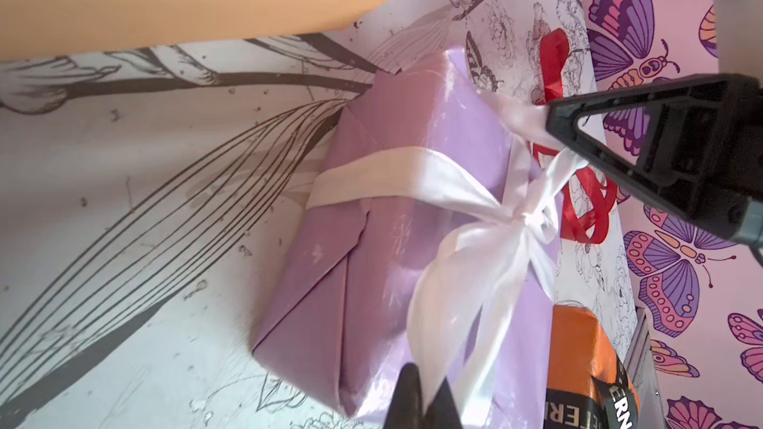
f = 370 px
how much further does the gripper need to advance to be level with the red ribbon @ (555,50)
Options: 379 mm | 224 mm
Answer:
379 mm
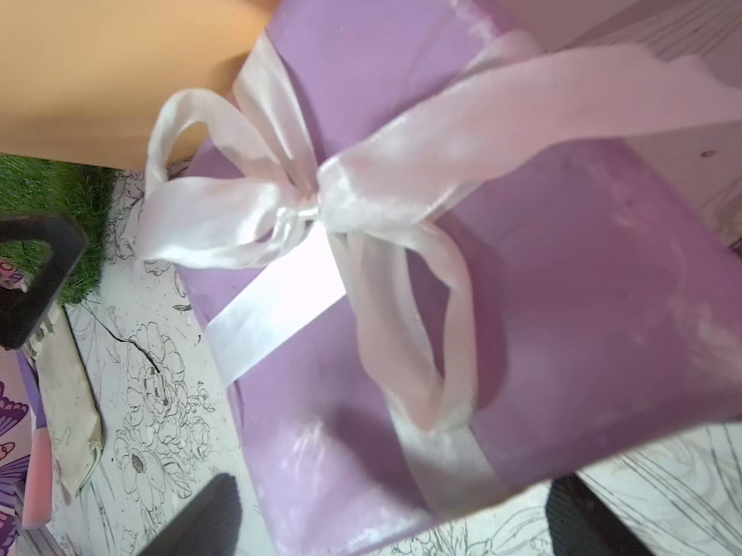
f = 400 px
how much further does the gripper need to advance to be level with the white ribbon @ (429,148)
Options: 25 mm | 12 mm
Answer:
25 mm
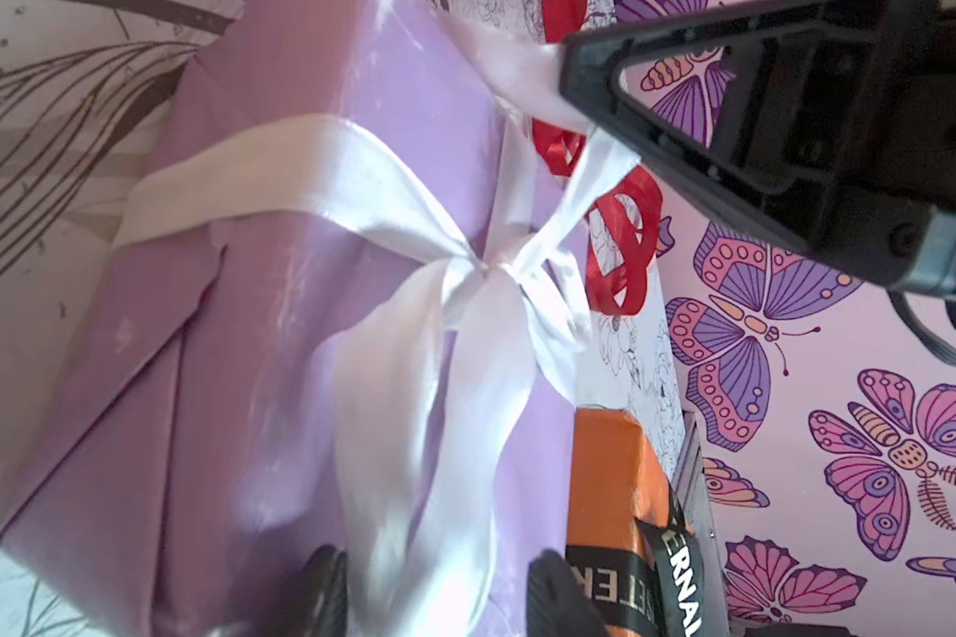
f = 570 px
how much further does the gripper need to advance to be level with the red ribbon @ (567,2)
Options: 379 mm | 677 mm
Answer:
379 mm
